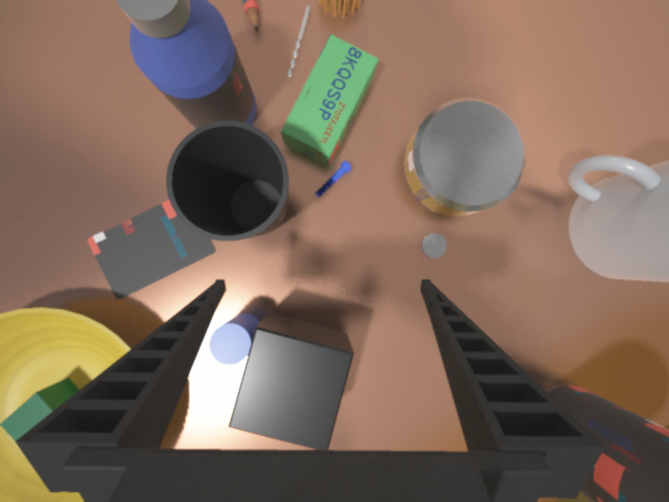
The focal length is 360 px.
Input: what is distance of the bottle at pixel (190,59) to the camera
I need it in cm. Leave out the unit.
Output: 18.9
Input: Where along the depth axis is the cup at pixel (228,181), counting from the camera? I need it in cm. Leave out the unit.
Output: 26.2
Input: Now find how far the spot at (189,396) is from the can at pixel (464,157). I need it in cm. Leave out the unit.
Output: 27.8
Input: Camera-to-spot at (189,396) range? I need it in cm. Leave out the unit.
Output: 28.0
Input: Who is nearer to the camera, the cube at pixel (293,382) or the coin at pixel (434,246)?
Output: cube
Input: Give me the range from the camera to the box at pixel (329,100). I need it in cm. Leave out the unit.
Output: 26.3
